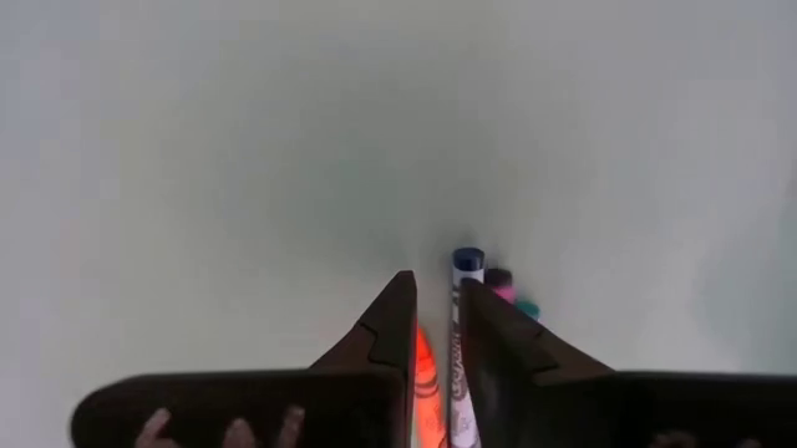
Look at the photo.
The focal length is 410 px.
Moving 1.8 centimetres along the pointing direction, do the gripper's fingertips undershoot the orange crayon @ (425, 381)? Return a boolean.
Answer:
False
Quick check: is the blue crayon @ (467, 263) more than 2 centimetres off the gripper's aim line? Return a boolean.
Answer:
False
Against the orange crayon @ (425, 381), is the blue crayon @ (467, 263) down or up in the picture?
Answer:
up
